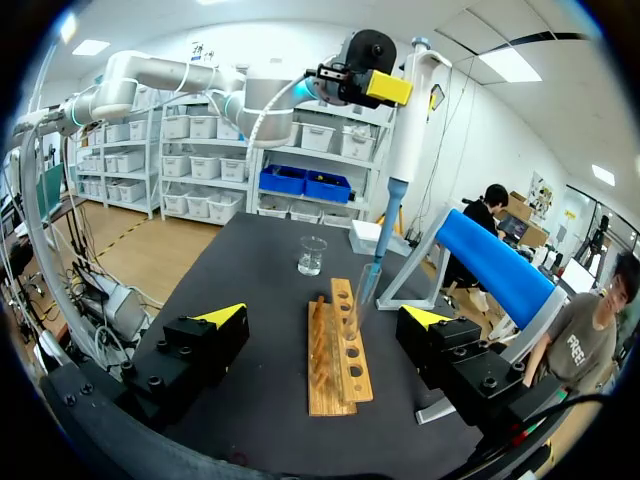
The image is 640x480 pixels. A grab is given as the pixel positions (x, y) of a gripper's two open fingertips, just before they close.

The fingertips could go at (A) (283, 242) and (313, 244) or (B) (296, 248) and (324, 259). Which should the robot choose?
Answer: B

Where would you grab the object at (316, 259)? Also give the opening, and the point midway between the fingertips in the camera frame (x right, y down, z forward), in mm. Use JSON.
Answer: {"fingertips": [[294, 250], [328, 256]], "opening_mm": 86, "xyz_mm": [-32, 48, 529]}

